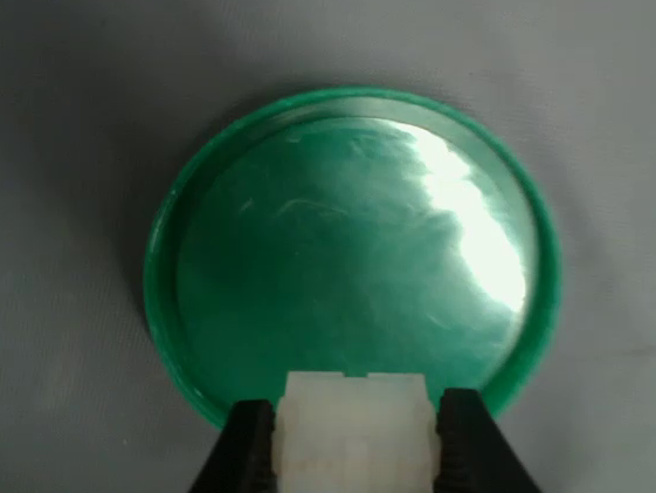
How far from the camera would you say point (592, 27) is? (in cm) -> 13.4 centimetres
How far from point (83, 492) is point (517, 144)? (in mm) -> 128 millimetres
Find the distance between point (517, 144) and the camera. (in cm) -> 14.2 centimetres
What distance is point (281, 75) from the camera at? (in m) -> 0.136 metres
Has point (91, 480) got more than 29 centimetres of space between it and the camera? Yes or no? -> no
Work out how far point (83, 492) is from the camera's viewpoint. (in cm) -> 17.1 centimetres
